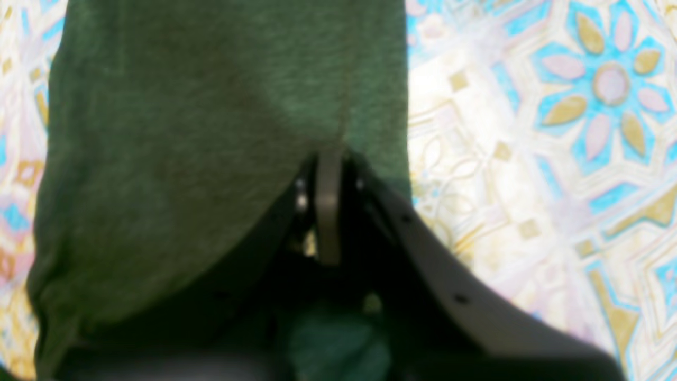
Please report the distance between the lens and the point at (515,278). Approximately 4.1 inches
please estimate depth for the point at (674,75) Approximately 3.8 inches
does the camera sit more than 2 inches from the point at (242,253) Yes
